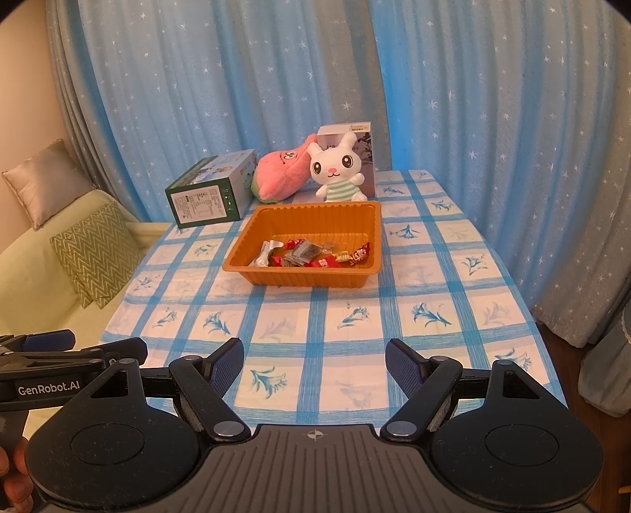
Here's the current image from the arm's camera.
> Estimate how far from the lens the grey carton is.
(A) 69.8 cm
(B) 152.5 cm
(C) 333.4 cm
(D) 728.8 cm
(A) 69.8 cm
> Any idea how wide the orange plastic tray is?
(A) 19.5 cm
(B) 28.1 cm
(C) 40.3 cm
(B) 28.1 cm
> Which sits further from the lens, the white rabbit plush @ (339,172) or the orange plastic tray?
(A) the white rabbit plush
(B) the orange plastic tray
(A) the white rabbit plush
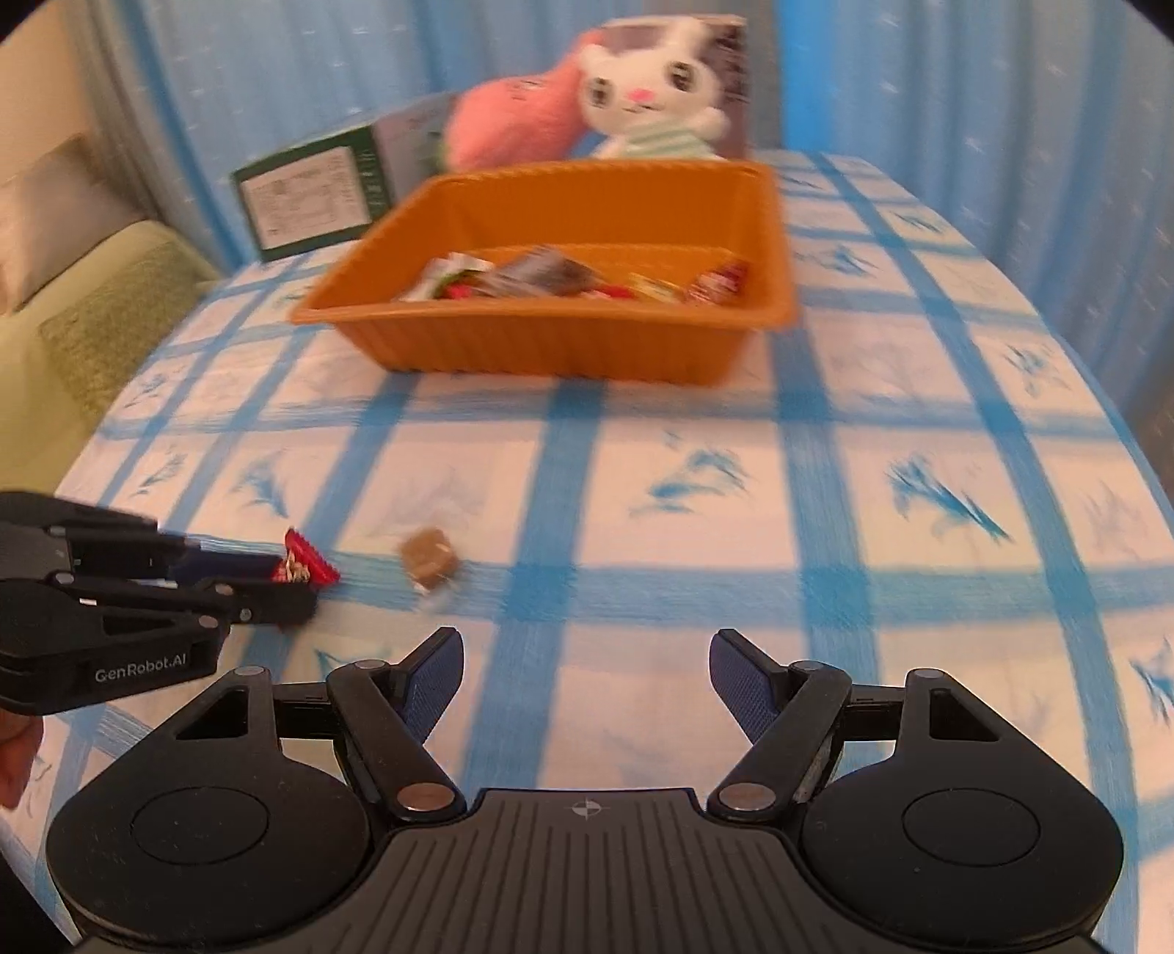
> Estimate how far from the lens the green box is.
(A) 101.7 cm
(B) 22.0 cm
(C) 47.3 cm
(C) 47.3 cm
> Any idea how wide the brown sweet is?
(A) 1.2 cm
(B) 2.3 cm
(C) 4.5 cm
(D) 0.6 cm
(B) 2.3 cm
> Which sits further from the lens, the plush toy or the orange tray?
(A) the orange tray
(B) the plush toy
(B) the plush toy
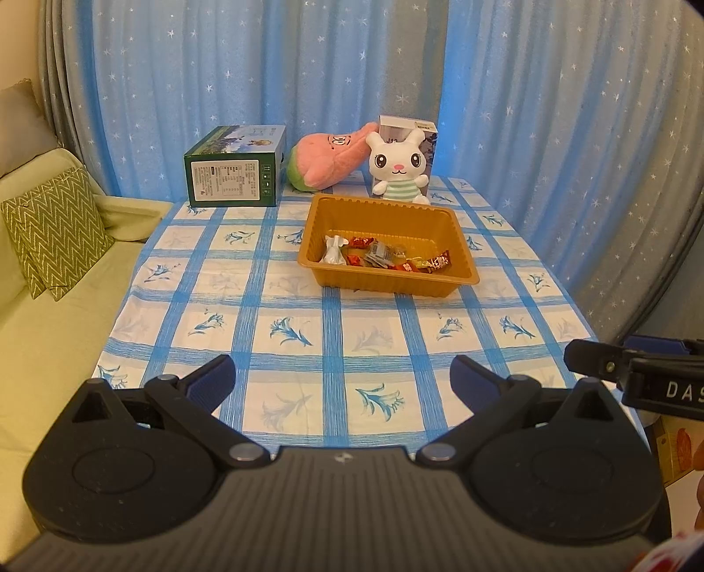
> Estimate how far from the lens the grey carton is.
(A) 67.8 cm
(B) 37.1 cm
(A) 67.8 cm
> Which sits further from the lens, the white rabbit plush @ (398,170) or the orange plastic tray?
(A) the orange plastic tray
(B) the white rabbit plush
(B) the white rabbit plush
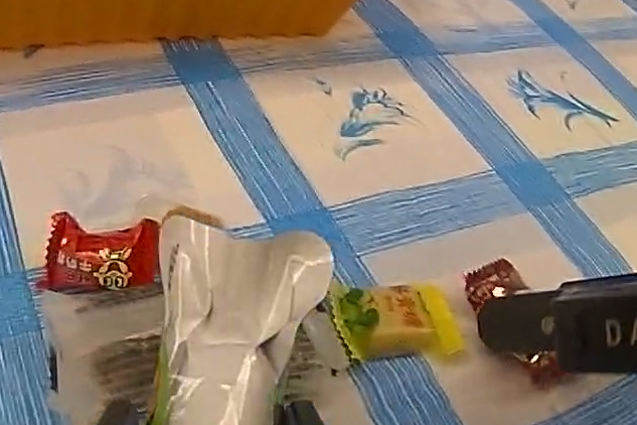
> Estimate how far from the lens the orange tray is.
(A) 61.4 cm
(B) 32.5 cm
(B) 32.5 cm
> Which sits further from the lens, the silver snack pouch or the yellow-green candy @ (395,319)?
(A) the yellow-green candy
(B) the silver snack pouch
(A) the yellow-green candy
